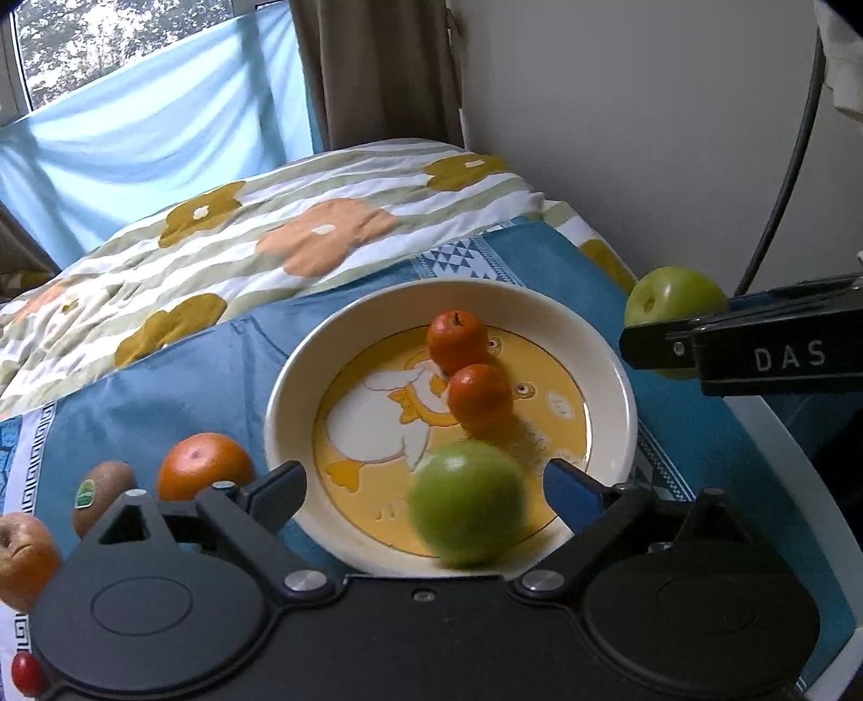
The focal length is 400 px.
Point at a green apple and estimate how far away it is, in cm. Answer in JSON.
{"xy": [465, 497], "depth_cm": 15.7}
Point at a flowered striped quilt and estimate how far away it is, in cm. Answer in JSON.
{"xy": [319, 222], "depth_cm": 82.2}
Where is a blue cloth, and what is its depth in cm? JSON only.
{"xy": [211, 110], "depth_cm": 109.2}
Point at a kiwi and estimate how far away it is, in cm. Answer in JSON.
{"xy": [109, 478], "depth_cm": 19.4}
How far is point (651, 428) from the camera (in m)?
0.223
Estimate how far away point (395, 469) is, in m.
0.221
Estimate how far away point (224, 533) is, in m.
0.074
